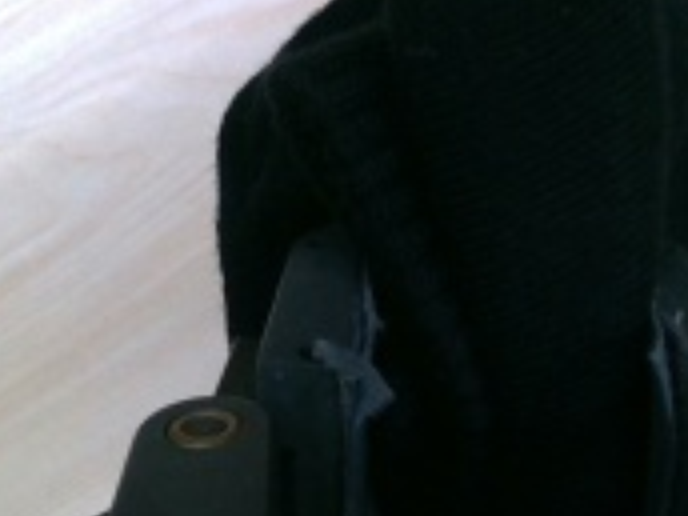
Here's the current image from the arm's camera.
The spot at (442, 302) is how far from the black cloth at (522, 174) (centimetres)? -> ~1.5 centimeters.
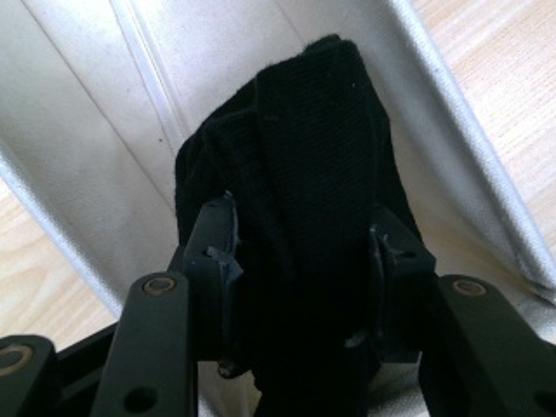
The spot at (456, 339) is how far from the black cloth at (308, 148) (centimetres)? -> ~4.7 centimeters.
